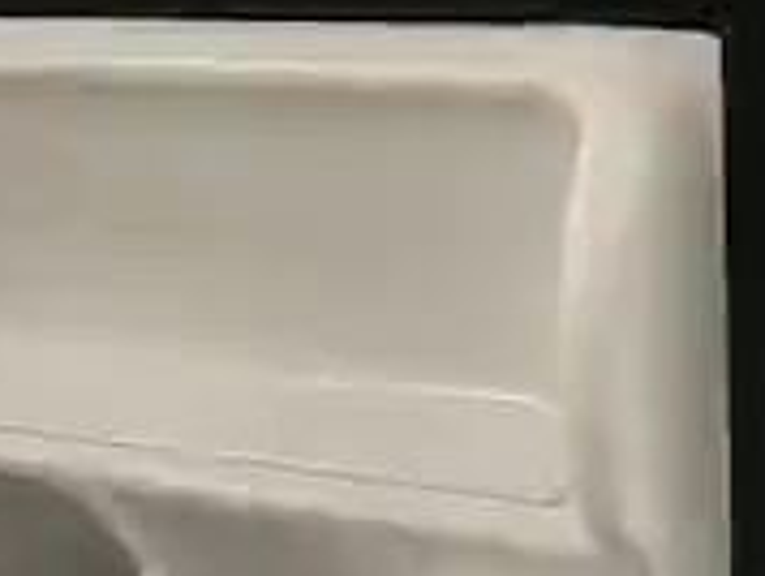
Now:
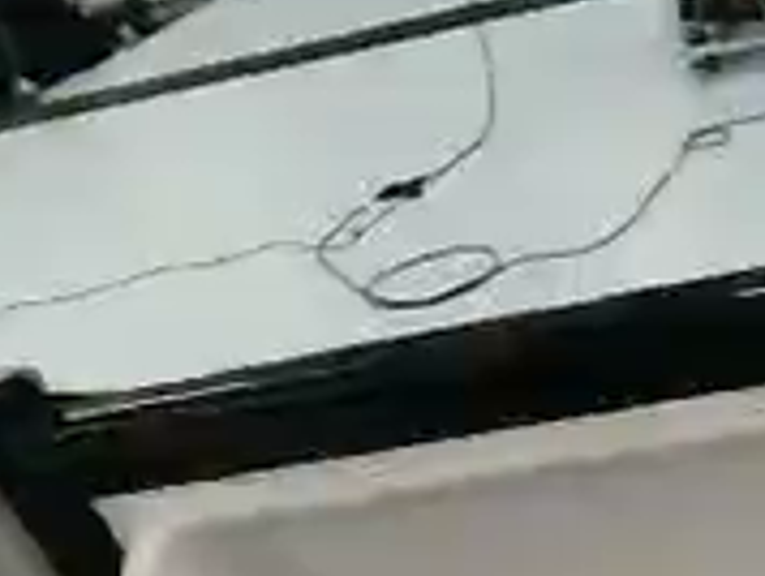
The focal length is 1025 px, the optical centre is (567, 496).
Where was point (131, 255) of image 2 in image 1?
out of view
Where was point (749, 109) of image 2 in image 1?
out of view
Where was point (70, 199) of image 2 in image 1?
out of view
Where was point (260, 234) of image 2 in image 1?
out of view
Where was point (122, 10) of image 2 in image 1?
out of view
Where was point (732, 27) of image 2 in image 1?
out of view
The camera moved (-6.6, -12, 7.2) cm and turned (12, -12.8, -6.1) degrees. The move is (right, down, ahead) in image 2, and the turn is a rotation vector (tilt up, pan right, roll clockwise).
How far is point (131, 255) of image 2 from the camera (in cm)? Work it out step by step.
In image 1: out of view, so can't triangulate
Estimated depth ≈ 284.6 cm
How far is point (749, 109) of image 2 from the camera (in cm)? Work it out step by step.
In image 1: out of view, so can't triangulate
Estimated depth ≈ 271.7 cm
